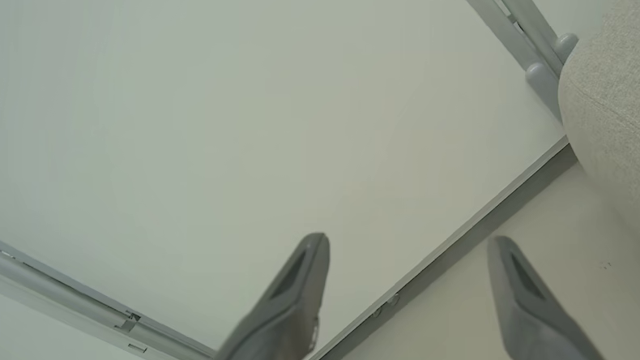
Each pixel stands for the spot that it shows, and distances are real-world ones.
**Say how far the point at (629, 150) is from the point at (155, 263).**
Roughly 89.8 cm.

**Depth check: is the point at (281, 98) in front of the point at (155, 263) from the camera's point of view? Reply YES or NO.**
YES

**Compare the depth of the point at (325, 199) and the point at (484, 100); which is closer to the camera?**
That would be the point at (484, 100).

